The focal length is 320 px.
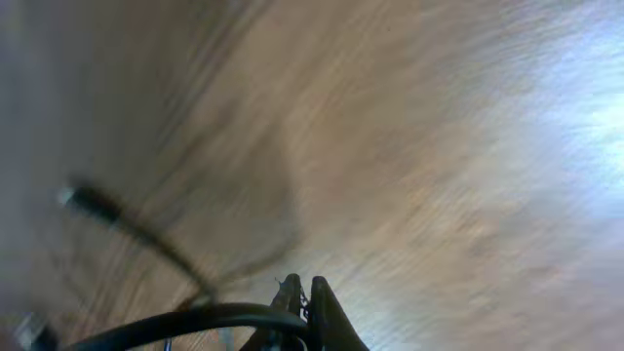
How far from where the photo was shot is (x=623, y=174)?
0.314ft

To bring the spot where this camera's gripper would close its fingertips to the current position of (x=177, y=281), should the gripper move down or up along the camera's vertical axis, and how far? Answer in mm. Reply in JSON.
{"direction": "down", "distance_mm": 19}

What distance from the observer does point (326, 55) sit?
0.105 metres

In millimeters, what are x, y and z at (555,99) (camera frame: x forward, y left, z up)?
(94, -74, 22)

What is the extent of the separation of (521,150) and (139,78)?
0.141 meters

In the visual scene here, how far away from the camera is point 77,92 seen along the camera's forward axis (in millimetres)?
135

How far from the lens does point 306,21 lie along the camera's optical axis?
10.3 cm

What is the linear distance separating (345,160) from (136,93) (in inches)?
3.49

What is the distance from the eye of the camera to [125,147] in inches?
5.46

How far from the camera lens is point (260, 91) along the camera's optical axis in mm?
115

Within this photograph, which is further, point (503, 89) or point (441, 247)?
point (441, 247)

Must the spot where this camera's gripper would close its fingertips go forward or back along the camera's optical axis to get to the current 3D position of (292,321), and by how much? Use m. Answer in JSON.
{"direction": "back", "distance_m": 0.030}

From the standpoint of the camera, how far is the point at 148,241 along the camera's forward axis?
0.155 metres

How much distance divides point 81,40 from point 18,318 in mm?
198

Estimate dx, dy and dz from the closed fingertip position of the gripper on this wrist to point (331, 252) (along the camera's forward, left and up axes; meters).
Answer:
(0.036, -0.009, 0.003)

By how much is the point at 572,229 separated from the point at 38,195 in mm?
236

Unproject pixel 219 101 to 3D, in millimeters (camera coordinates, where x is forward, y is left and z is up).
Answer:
(120, 34, 28)

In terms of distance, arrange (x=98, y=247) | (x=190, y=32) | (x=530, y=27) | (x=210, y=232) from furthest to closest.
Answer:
(x=98, y=247), (x=210, y=232), (x=190, y=32), (x=530, y=27)

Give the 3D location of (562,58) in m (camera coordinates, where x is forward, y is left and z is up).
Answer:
(0.090, -0.073, 0.033)

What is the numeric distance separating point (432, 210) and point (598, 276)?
5.9 cm

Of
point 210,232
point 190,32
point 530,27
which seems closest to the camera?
point 530,27

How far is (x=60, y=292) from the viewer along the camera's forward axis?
0.187m

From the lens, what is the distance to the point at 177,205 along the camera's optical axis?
14.2 centimetres

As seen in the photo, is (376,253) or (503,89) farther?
(376,253)

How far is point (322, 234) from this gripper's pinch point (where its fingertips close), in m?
0.036

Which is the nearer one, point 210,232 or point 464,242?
point 464,242

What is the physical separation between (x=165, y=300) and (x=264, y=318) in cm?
12.7
